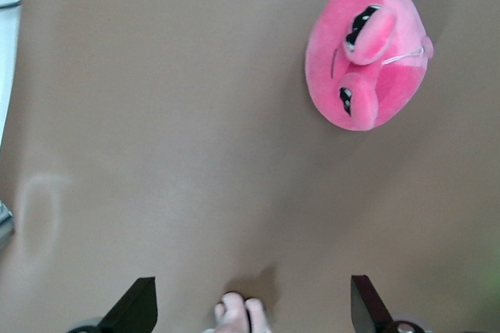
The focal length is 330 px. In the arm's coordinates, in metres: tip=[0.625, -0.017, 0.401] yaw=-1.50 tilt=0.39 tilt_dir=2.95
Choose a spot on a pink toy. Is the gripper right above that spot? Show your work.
Pink toy: pixel (369, 50)
Where the gripper would land: (292, 78)
Gap right in the picture ≈ 0.083 m
Gap up in the picture ≈ 0.073 m
Picture right, in the arm's axes = (cos(yaw), sin(yaw)) = (cos(-1.50), sin(-1.50)) = (0.071, -0.997)
Picture up, in the arm's axes = (-sin(yaw), cos(yaw)) = (0.997, 0.071)
Move = gap right * picture right + gap up * picture up = 0.083 * (0.071, -0.997) + 0.073 * (0.997, 0.071) = (0.079, -0.078) m
New position = tip + move = (0.625, -0.017) + (0.079, -0.078) = (0.704, -0.095) m
Distance to move = sqrt(0.079^2 + (-0.078)^2) = 0.111 m
Lined up (within 0.02 m)? 0.111 >= 0.02, so no
